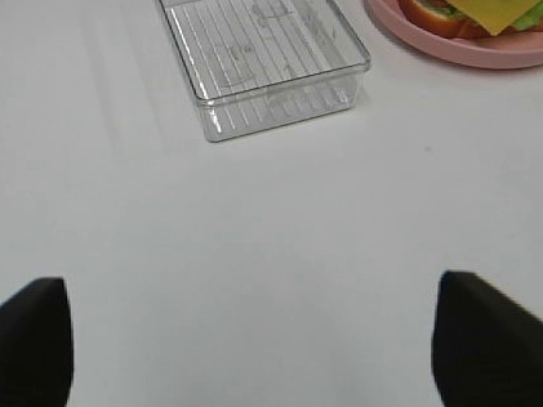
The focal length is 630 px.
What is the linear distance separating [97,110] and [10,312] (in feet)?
1.34

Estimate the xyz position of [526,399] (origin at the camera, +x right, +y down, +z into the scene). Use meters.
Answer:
(0.034, 0.026, 0.091)

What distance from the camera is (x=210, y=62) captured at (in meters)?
0.52

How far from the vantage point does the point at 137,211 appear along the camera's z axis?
43.3 cm

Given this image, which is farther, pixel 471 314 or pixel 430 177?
pixel 430 177

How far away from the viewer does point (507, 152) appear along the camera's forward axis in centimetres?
47.0

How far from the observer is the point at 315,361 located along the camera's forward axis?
0.37 metres

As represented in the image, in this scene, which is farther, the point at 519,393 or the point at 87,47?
the point at 87,47

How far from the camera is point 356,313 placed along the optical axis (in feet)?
1.28

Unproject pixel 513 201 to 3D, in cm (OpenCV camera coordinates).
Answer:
(16.5, -0.2, 44.4)

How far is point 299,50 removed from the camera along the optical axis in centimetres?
53.3

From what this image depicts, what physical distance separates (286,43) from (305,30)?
0.02 meters

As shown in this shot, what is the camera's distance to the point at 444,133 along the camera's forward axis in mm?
480

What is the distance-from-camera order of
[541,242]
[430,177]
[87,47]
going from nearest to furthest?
[541,242] < [430,177] < [87,47]

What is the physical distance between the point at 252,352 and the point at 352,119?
0.661 ft

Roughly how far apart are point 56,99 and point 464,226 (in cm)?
31.9

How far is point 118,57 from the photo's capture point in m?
0.52

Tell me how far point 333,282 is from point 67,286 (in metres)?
0.17

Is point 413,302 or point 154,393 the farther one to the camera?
point 413,302

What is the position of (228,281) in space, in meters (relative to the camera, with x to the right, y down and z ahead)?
(-0.027, 0.049, 0.402)

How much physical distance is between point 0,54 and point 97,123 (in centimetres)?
12.2

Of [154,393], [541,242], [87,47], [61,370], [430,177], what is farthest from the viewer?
[87,47]

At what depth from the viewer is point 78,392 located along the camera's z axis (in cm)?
36.1
